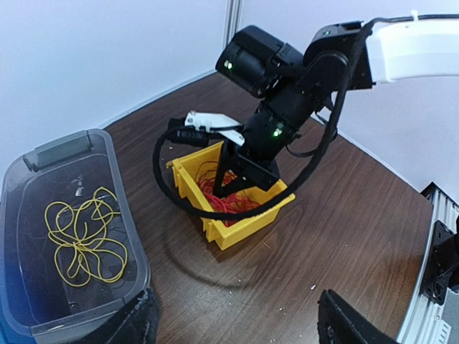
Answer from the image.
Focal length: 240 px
Estimate depth: the yellow bin near (182, 177).
Answer:
Approximately 331 mm.
Please tell me how far I should go up or down in the gripper frame to center on the grey bin near (50, 311).
Answer:
Target offset 138 mm down.
Along the tool's pointing axis, how far past the tip is the grey bin near (50, 311)?
Answer:
That'd be 51 mm.
How far must the arm move sideways so the gripper is aligned with the grey bin near (50, 311)?
Answer:
221 mm left.
